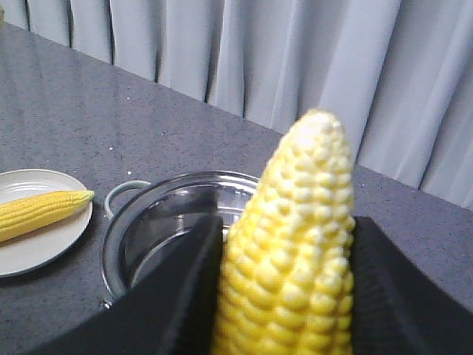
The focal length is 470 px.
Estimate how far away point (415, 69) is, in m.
0.767
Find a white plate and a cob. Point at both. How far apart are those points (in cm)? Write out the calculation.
White plate: at (16, 255), depth ≈ 63.5 cm
Cob: at (285, 276), depth ≈ 10.0 cm
Offset in the image plane ≈ 38.2 cm
Depth offset = 63.5 - 10.0 = 53.5 cm
Straight-line distance = √(offset in the image plane² + depth offset²) = √(38.2² + 53.5²) = 65.7 cm
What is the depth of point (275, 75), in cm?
89.5
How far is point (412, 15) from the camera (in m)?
0.722
